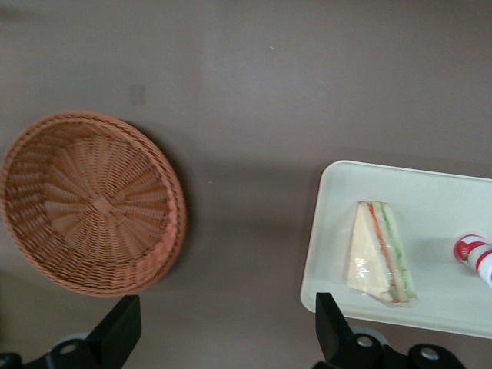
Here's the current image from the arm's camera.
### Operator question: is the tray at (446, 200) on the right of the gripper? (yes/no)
Yes

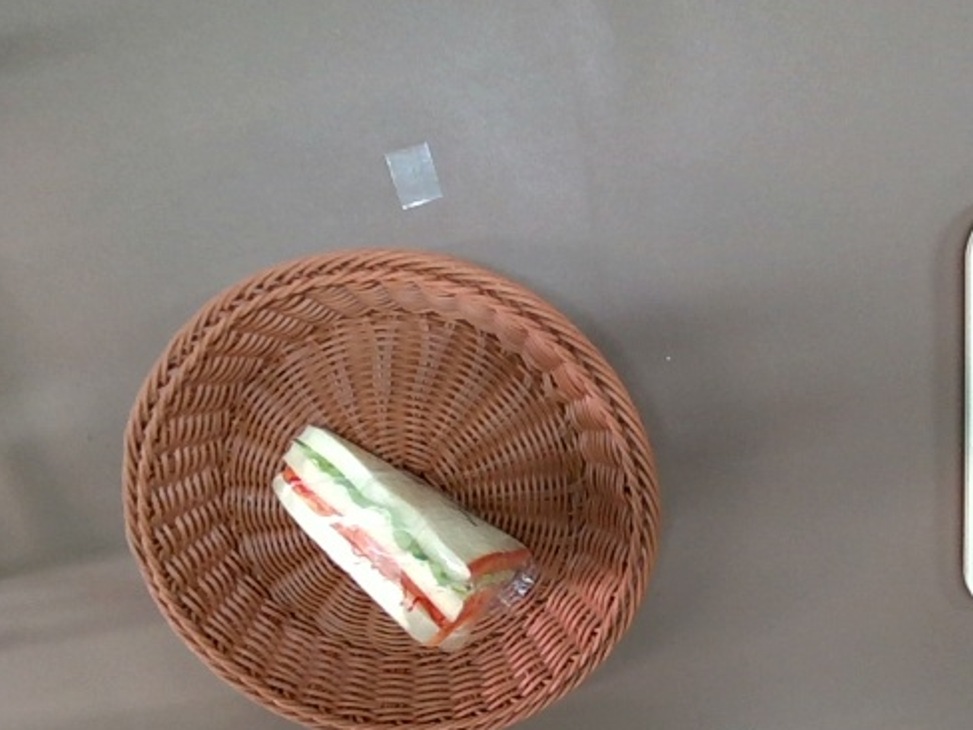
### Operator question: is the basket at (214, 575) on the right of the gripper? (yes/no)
No

